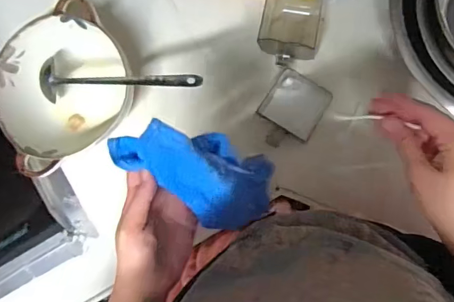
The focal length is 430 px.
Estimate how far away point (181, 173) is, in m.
0.419
